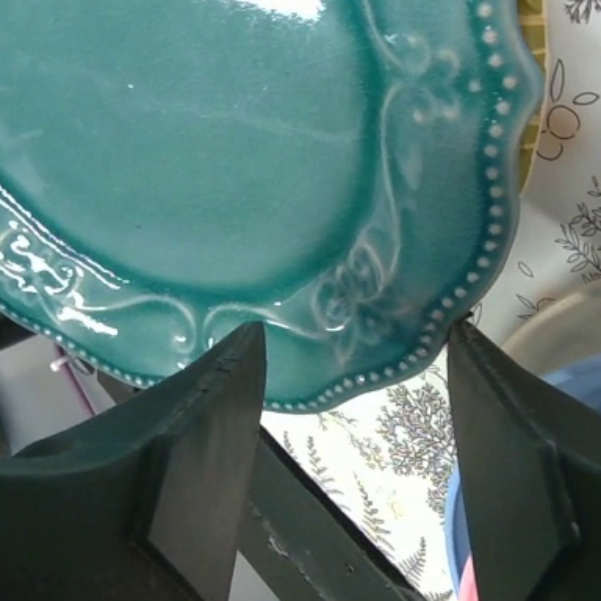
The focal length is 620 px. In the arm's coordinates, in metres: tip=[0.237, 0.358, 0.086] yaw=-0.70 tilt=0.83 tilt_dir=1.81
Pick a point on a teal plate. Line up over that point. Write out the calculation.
Teal plate: pixel (240, 96)
Where the gripper would land: (377, 321)
Gap right in the picture ≈ -0.037 m
Gap up in the picture ≈ 0.052 m
Picture right, in the arm's axes = (cos(yaw), sin(yaw)) = (cos(-0.70), sin(-0.70)) = (0.765, -0.644)
Picture up, in the arm's axes = (-sin(yaw), cos(yaw)) = (0.644, 0.765)
Move = gap right × picture right + gap up × picture up = -0.037 × (0.765, -0.644) + 0.052 × (0.644, 0.765) = (0.005, 0.064) m
Goal = tip + move = (0.237, 0.358) + (0.005, 0.064) = (0.242, 0.422) m
Length of the move = √(0.005² + 0.064²) = 0.064 m
Lined up before the move (within 0.02 m)? 0.064 ≥ 0.02, so no
